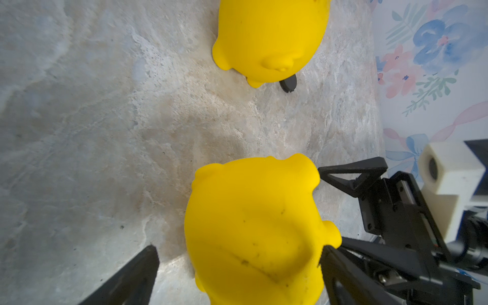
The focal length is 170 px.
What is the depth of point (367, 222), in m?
0.223
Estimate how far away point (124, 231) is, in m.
0.130
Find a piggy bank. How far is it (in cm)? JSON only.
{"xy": [270, 32], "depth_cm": 13.1}
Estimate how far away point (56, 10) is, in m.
0.114
